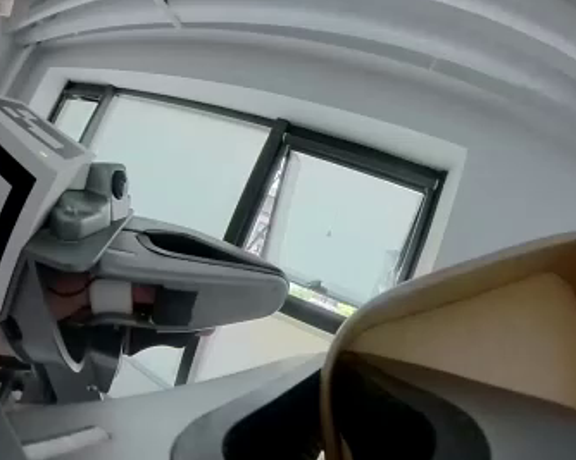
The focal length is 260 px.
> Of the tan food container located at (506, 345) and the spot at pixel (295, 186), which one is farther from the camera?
The spot at pixel (295, 186)
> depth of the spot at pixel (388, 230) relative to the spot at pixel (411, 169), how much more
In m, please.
0.19 meters
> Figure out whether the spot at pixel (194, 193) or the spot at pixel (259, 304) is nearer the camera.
The spot at pixel (259, 304)
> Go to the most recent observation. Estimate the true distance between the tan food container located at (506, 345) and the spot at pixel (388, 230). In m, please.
1.26 meters
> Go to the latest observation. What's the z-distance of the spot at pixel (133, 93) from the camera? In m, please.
1.69 meters
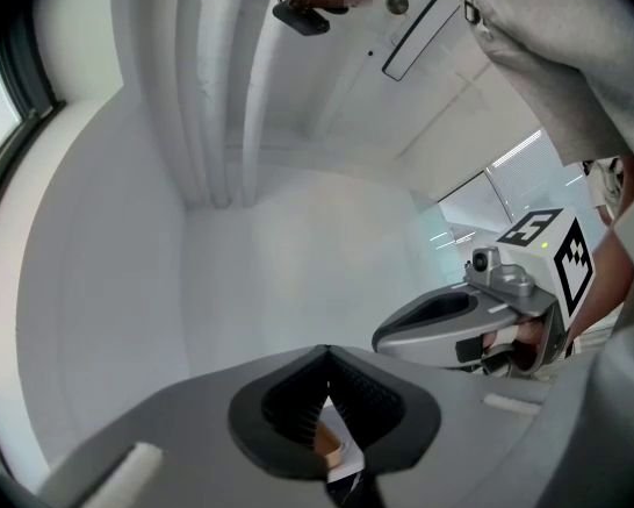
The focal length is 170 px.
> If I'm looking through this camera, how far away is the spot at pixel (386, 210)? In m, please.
1.72 meters
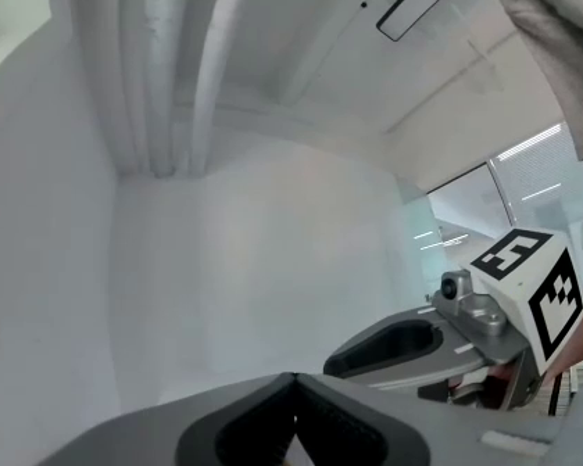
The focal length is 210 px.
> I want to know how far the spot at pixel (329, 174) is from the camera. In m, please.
1.69 meters
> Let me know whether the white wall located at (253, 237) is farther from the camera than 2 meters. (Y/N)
N
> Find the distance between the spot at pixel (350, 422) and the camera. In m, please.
0.05 meters
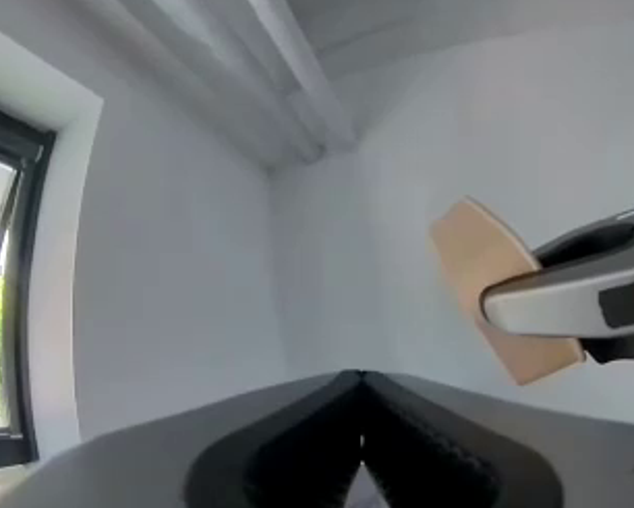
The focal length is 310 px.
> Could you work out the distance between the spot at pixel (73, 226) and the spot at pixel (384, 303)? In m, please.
1.08 meters
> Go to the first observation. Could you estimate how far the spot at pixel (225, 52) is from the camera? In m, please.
1.15 meters
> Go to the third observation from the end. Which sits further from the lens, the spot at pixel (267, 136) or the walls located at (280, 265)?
The spot at pixel (267, 136)
